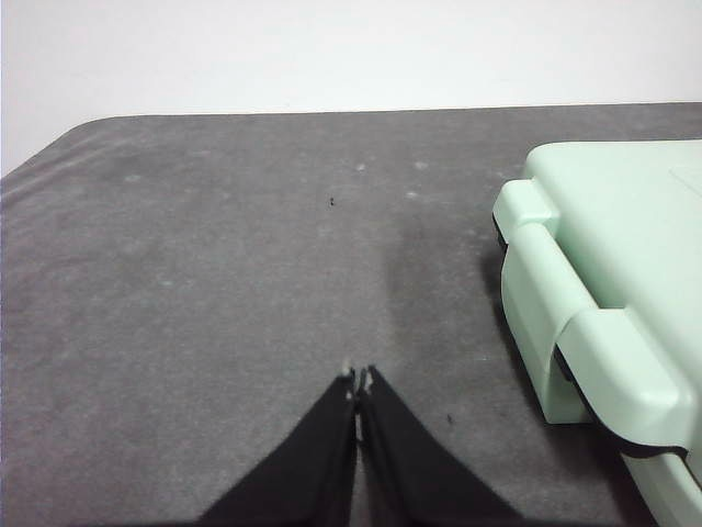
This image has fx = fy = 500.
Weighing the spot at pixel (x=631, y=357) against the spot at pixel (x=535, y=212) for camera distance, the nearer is the spot at pixel (x=631, y=357).
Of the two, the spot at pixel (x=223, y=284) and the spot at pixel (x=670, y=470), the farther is the spot at pixel (x=223, y=284).
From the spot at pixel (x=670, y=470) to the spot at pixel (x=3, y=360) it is 342 mm.
